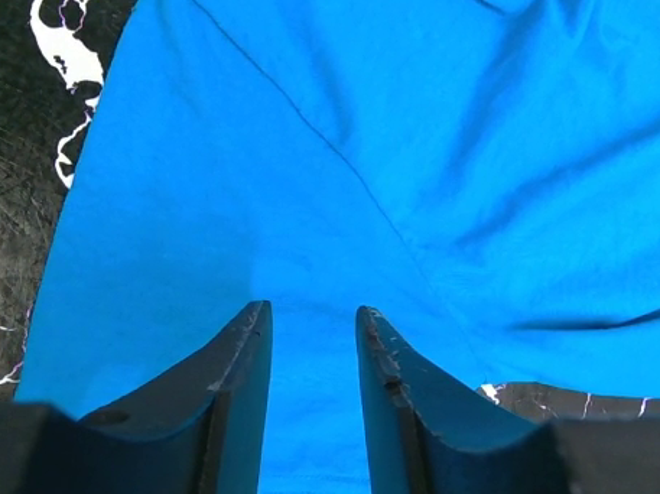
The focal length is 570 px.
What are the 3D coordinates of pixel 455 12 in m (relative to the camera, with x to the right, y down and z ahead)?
(0.056, -0.104, 0.250)

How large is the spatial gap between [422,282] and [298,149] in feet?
0.250

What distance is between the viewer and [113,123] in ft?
0.634

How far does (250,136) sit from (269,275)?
0.053 metres

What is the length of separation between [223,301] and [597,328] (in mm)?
188

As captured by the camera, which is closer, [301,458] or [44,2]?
[44,2]

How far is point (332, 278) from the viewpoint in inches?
8.81

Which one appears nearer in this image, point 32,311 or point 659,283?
point 32,311

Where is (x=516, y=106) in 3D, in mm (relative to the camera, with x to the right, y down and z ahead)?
(84, -64, 256)

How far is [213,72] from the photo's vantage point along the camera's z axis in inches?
8.06

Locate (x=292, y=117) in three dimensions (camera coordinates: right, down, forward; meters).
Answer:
(-0.015, -0.050, 0.217)

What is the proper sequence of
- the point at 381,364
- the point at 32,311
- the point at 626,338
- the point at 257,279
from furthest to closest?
the point at 626,338
the point at 257,279
the point at 32,311
the point at 381,364

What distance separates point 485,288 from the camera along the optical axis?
0.829 ft

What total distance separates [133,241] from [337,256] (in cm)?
7.7

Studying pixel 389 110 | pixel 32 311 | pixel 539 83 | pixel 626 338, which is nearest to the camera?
pixel 32 311

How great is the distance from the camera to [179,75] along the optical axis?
200 mm

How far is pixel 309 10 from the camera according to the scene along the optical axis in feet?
0.724

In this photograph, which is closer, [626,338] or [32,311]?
[32,311]

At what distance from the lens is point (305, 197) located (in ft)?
0.721

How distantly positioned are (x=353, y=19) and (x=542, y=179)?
11.6cm

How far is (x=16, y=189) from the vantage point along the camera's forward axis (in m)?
0.184

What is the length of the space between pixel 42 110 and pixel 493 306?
197 mm

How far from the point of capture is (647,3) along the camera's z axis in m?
0.301
